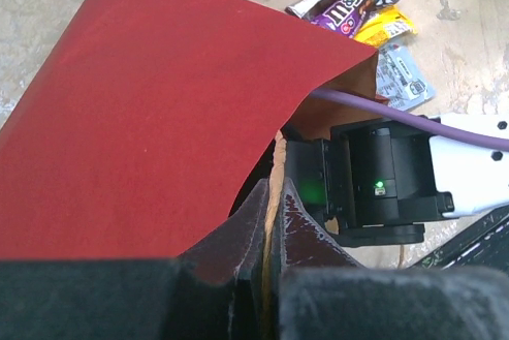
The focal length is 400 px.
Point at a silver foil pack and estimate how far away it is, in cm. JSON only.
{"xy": [405, 73], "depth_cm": 50.9}
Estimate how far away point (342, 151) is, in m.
0.28
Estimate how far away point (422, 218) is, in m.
0.24
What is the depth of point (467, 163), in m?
0.23
